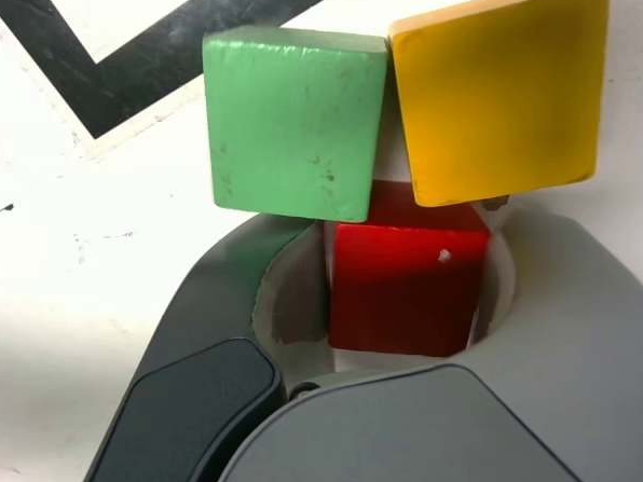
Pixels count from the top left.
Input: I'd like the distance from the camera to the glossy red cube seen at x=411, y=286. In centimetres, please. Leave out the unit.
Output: 11.3
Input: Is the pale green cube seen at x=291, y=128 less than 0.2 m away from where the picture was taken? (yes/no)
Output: Yes.
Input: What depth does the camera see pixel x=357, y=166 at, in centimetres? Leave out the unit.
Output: 9.8
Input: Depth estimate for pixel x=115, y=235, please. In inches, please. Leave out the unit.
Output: 6.5
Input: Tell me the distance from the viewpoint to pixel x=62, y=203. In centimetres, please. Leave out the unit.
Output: 16.1
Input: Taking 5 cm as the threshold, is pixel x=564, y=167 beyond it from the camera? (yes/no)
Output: Yes.
